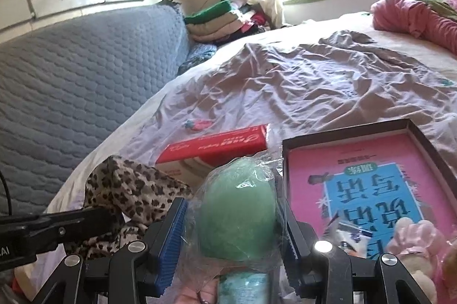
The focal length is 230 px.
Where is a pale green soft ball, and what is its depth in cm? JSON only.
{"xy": [235, 223], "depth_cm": 9.4}
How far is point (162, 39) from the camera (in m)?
1.346
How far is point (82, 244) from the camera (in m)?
0.114
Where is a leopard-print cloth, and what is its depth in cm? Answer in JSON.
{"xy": [135, 190], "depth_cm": 14.5}
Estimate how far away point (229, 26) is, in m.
1.730
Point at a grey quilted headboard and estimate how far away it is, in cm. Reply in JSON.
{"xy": [52, 91], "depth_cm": 58.7}
